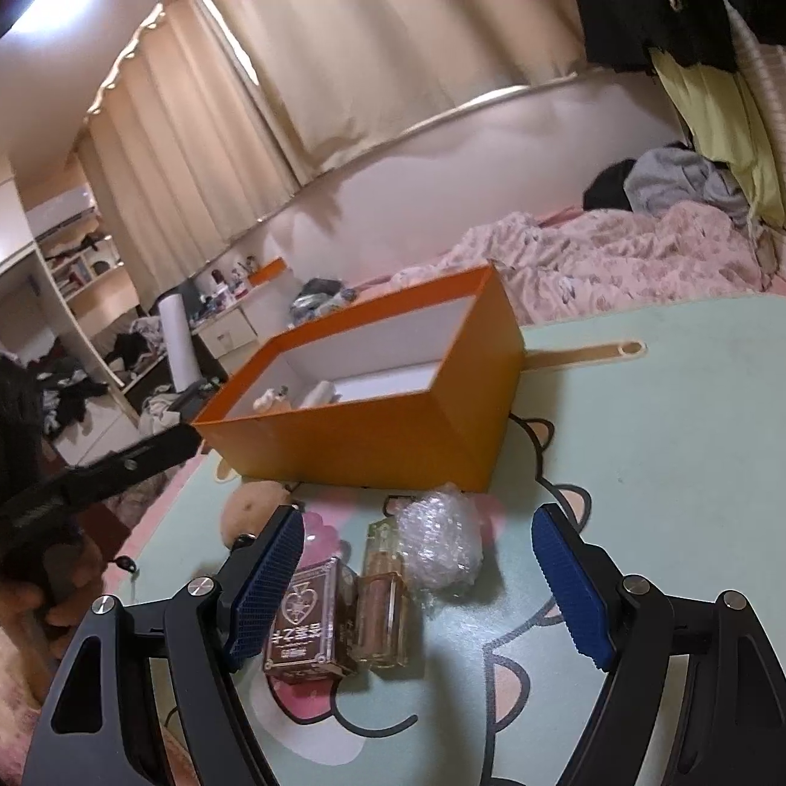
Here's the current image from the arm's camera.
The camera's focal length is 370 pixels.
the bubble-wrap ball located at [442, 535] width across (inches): 1.3
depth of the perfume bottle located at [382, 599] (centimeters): 13.6
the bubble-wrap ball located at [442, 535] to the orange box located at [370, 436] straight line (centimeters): 6.1
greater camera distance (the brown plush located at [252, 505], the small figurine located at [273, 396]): small figurine
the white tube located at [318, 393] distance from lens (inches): 12.5
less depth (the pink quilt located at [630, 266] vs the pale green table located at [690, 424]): pale green table
